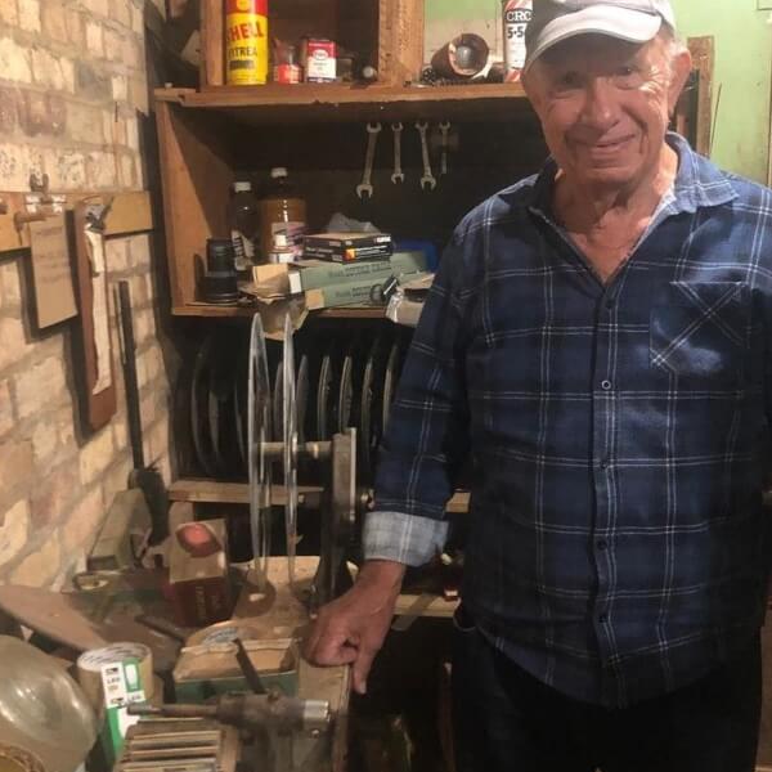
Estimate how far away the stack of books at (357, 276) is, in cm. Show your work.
Edges: (287, 275), (425, 262)
Real size ≈ 29.7 cm
Apparent size = √((425 - 287)² + (275 - 262)²) = 139 px
Focal length ≈ 970 px
Depth = focal length × real size / apparent size = 970 × 29.7 / 139 = 207.3 cm
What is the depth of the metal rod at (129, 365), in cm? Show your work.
Edges: (123, 280), (138, 473)
Real size ≈ 38.6 cm
Apparent size = √((138 - 123)² + (473 - 280)²) = 194 px
Depth = focal length × real size / apparent size = 970 × 38.6 / 194 = 193.0 cm
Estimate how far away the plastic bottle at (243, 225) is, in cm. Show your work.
Edges: (243, 179), (243, 270)
Real size ≈ 22.0 cm
Apparent size = 270 - 179 = 91 px
Depth = focal length × real size / apparent size = 970 × 22.0 / 91 = 234.5 cm
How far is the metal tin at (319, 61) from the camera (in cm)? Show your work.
Edges: (320, 38), (320, 84)
Real size ≈ 9.4 cm
Apparent size = 84 - 38 = 46 px
Depth = focal length × real size / apparent size = 970 × 9.4 / 46 = 198.2 cm
